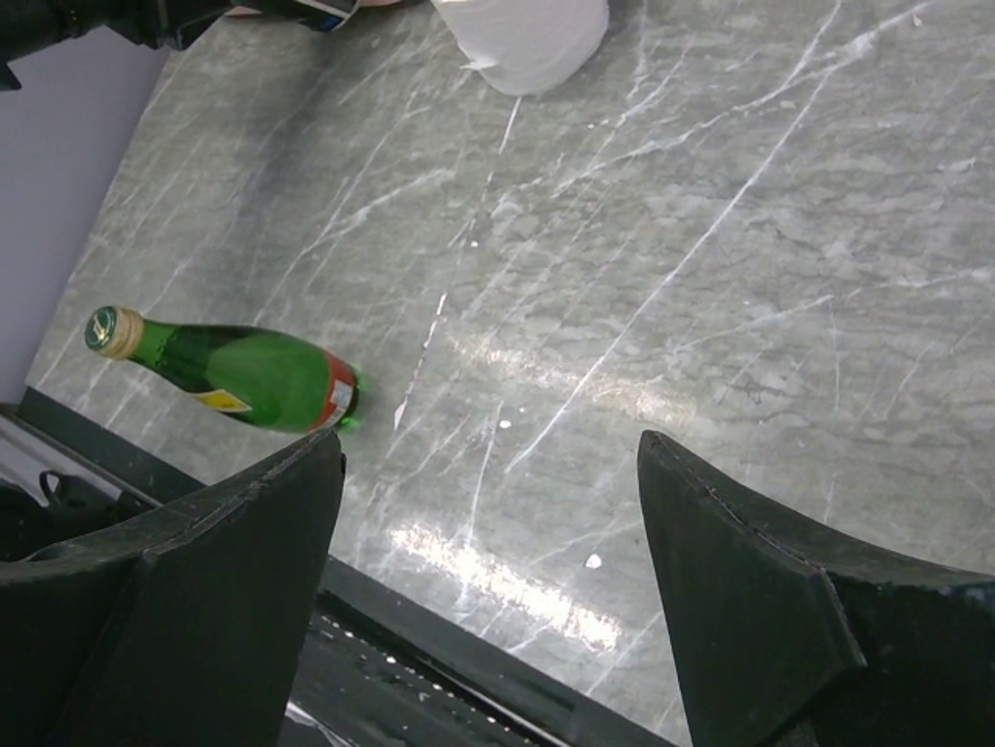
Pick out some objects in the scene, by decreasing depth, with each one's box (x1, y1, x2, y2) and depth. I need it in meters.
white paper roll: [432, 0, 609, 96]; 0.432 m
green glass bottle: [84, 307, 359, 433]; 0.386 m

